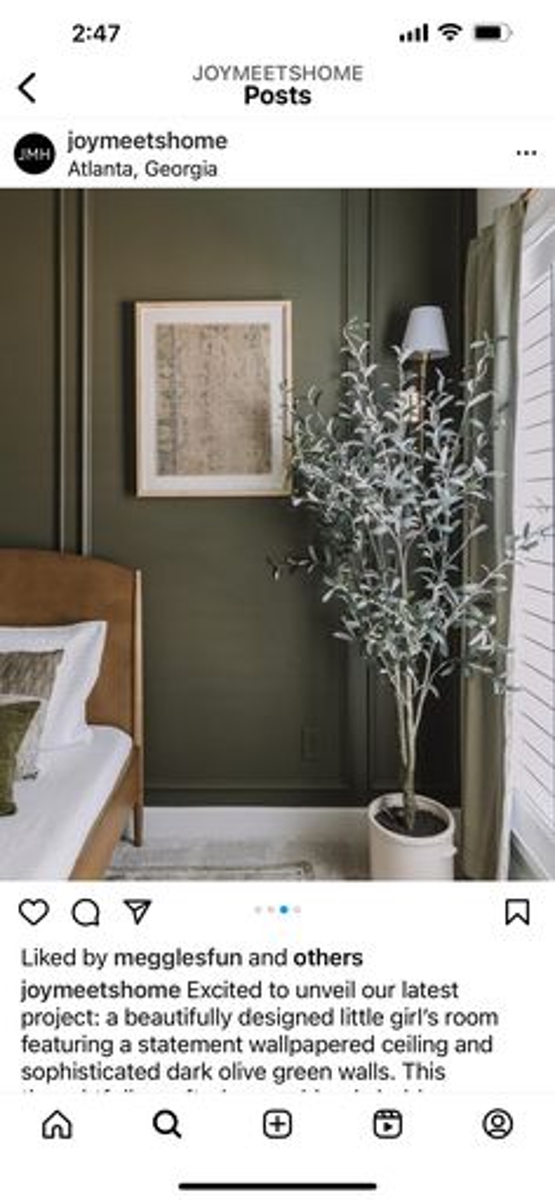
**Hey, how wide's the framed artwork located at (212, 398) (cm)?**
65.7 cm

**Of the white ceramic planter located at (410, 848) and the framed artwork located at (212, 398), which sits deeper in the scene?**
The framed artwork

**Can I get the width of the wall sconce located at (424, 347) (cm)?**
18.3 cm

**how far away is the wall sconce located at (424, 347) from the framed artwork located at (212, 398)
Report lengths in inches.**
36.8 in

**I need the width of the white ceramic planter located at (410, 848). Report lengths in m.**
0.302 m

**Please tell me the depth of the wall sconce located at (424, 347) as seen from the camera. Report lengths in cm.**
297.2 cm

